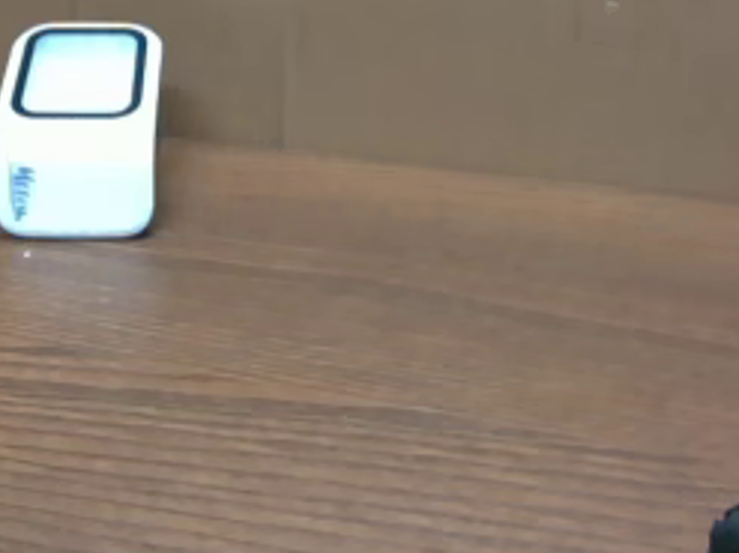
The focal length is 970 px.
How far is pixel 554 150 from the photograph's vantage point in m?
0.623

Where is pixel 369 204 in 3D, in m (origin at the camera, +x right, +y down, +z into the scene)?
(-0.001, -0.043, 0.582)

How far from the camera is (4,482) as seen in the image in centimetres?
35.6

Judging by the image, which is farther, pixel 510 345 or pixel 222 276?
pixel 222 276

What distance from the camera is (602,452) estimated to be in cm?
40.3

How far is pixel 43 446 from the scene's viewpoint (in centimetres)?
37.4

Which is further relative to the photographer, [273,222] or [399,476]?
[273,222]

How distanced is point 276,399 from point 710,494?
16.9 cm

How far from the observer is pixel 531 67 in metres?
0.599

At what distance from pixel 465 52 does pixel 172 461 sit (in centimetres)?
33.7

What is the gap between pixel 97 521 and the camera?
34.4 cm

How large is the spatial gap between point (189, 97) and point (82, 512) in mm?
367

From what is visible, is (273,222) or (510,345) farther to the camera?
(273,222)

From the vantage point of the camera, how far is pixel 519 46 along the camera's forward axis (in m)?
0.594

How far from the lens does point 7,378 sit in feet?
1.343

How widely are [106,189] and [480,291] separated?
7.95 inches

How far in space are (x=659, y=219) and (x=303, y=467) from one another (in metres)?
0.305

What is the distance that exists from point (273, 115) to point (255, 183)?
69mm

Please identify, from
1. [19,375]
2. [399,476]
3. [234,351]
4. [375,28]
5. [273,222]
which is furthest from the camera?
[375,28]

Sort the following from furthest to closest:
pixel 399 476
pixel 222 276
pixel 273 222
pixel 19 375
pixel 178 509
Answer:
1. pixel 273 222
2. pixel 222 276
3. pixel 19 375
4. pixel 399 476
5. pixel 178 509

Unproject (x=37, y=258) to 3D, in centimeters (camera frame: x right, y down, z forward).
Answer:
(-17.7, -0.9, 50.1)

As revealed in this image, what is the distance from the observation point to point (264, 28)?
615 mm

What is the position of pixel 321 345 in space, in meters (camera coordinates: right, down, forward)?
(-0.023, 0.031, 0.451)
